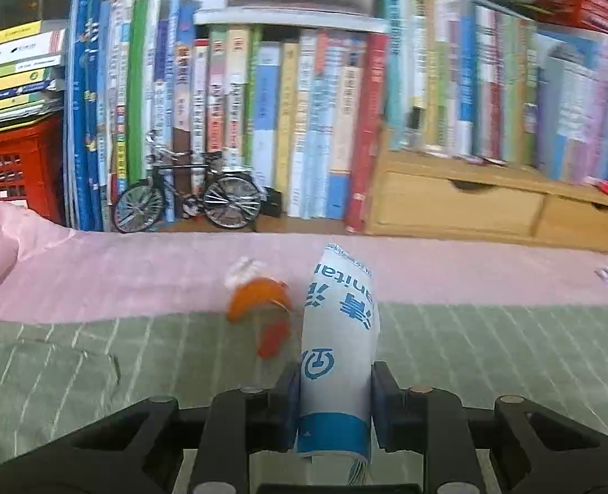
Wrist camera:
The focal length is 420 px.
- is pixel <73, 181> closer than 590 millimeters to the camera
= yes
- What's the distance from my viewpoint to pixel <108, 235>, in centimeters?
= 43.8
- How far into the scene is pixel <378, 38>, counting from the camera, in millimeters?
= 392
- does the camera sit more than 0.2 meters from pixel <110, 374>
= yes
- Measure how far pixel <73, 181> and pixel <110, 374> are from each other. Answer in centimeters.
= 25.3
